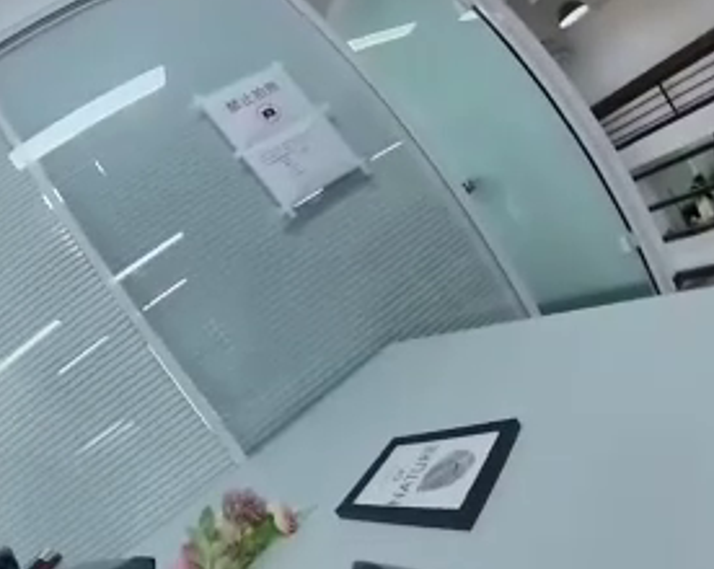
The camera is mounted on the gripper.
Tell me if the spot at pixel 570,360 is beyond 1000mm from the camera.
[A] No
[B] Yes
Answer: A
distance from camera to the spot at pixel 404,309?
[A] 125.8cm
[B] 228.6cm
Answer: A
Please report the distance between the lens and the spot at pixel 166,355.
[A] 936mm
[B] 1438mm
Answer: A
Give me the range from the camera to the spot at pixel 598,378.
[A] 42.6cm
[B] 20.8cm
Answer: A
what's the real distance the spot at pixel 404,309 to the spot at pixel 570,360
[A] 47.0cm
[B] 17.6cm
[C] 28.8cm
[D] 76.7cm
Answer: D
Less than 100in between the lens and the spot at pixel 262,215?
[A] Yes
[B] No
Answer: A
